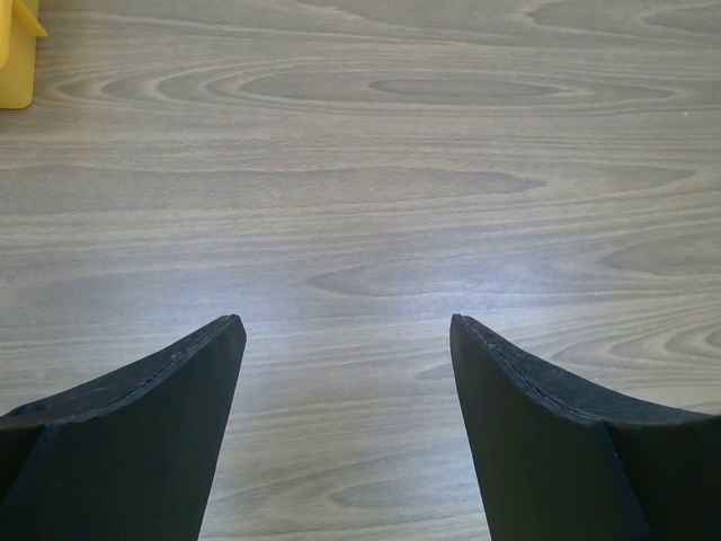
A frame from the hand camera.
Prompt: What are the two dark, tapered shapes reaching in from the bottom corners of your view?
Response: My gripper's fingers

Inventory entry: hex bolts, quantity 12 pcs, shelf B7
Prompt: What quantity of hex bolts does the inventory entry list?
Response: The entry lists 12 pcs of hex bolts.

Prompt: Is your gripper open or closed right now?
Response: It's open

Prompt: Is the camera closer to the spot at pixel column 268, row 404 than to the wooden table at column 371, row 169?
Response: yes

Prompt: Between the spot at pixel column 100, row 453 and the spot at pixel column 540, row 302, how much farther out is the latter, in centimeters? Just the number.
Response: 24.4

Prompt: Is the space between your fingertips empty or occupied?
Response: The space between my fingertips is empty.

